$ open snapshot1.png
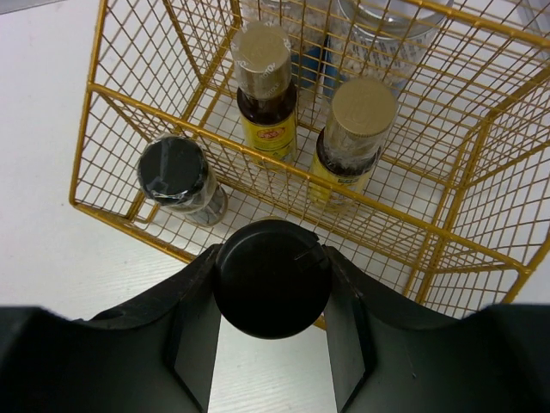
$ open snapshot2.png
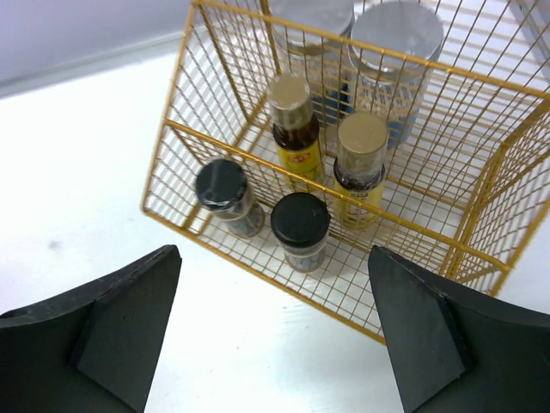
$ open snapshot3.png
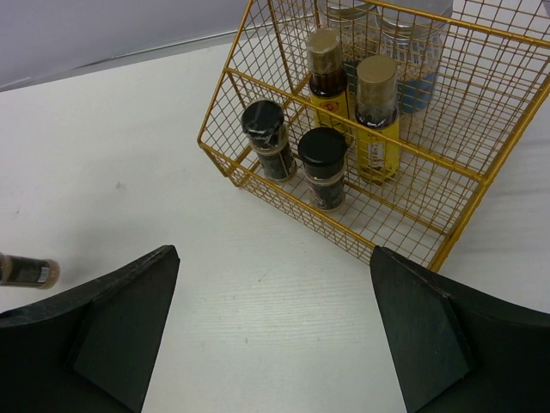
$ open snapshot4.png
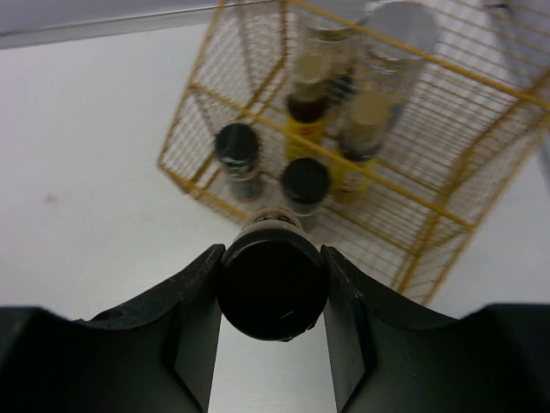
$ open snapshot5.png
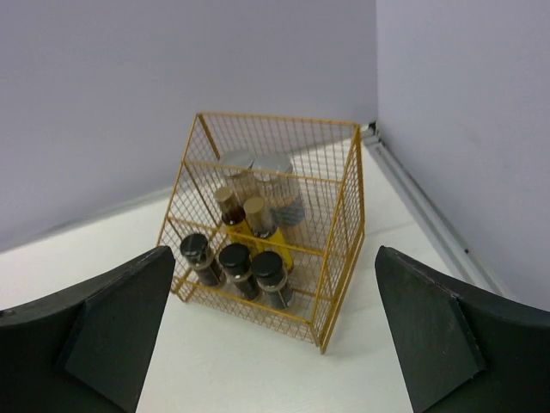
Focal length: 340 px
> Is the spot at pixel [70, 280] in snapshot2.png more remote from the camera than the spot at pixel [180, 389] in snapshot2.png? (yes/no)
Yes
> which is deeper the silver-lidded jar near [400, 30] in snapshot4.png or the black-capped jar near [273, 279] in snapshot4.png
The silver-lidded jar
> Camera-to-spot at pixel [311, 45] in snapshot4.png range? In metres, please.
Approx. 0.279m
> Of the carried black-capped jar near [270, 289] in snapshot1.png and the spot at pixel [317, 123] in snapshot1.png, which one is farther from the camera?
The spot at pixel [317, 123] in snapshot1.png
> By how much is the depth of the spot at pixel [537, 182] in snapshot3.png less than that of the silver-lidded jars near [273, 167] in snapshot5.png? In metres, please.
0.106m
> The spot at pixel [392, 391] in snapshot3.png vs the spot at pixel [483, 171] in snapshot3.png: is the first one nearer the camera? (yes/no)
Yes
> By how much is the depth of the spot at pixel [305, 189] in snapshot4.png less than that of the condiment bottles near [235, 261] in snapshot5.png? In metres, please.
0.168m
